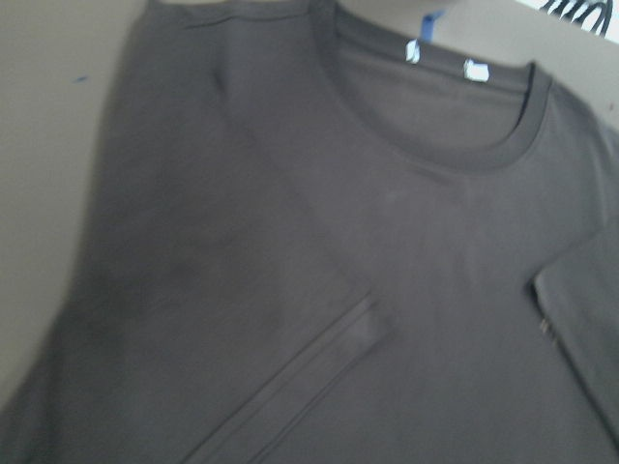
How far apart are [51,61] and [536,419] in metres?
0.35

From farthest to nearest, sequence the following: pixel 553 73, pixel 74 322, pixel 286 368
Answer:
pixel 553 73, pixel 286 368, pixel 74 322

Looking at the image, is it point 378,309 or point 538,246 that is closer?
point 378,309

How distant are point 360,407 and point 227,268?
0.343 feet

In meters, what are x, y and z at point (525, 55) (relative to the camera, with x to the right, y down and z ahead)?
(0.176, -0.146, 0.366)

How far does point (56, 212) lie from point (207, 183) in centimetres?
7.6

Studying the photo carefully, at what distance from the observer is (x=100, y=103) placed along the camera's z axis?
0.24 meters

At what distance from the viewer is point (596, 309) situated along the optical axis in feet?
1.04

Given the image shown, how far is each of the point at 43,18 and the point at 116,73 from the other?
48 mm

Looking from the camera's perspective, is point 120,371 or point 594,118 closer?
point 120,371

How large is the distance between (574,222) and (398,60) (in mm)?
177

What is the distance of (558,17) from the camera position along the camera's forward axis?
1.291 ft

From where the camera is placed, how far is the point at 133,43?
0.841 ft

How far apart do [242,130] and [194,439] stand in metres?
0.17

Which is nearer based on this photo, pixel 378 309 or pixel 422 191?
pixel 378 309

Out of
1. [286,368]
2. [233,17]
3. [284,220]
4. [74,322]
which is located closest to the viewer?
[74,322]

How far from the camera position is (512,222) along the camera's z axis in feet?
1.04

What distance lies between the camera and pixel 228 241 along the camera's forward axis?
0.804 feet

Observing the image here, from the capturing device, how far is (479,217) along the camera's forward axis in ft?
1.01

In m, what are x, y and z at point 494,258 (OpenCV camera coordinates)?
(0.124, 0.016, 0.303)

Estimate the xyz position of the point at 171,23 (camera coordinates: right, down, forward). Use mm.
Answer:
(-82, -126, 267)

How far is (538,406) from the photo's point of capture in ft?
0.93

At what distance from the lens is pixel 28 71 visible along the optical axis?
233mm
